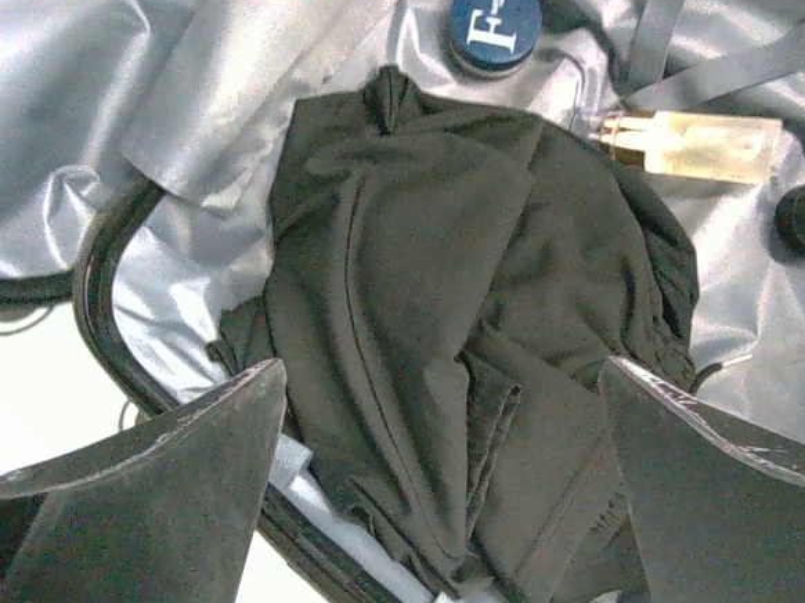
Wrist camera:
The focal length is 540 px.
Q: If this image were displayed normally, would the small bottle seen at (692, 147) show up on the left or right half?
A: Right
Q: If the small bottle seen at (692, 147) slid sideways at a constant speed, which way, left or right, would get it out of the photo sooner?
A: Right
